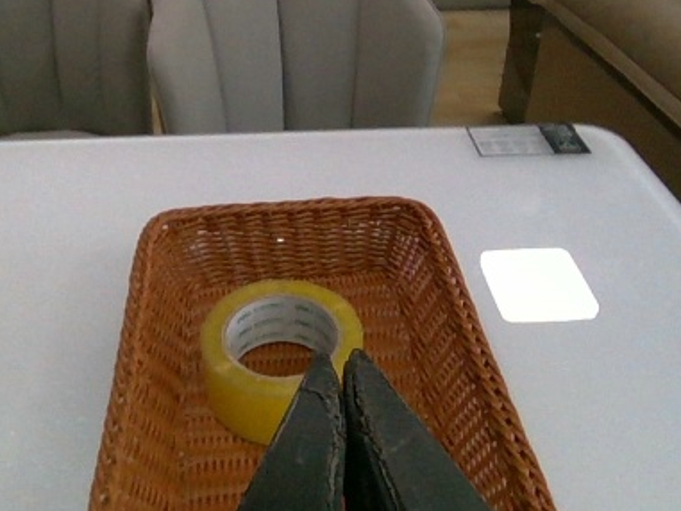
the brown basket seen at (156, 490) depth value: 42.6 centimetres
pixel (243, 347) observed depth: 52.6 centimetres
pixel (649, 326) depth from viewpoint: 62.4 centimetres
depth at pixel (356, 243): 61.8 centimetres
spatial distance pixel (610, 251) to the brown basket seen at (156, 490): 48.6 centimetres
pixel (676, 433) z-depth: 53.6 centimetres
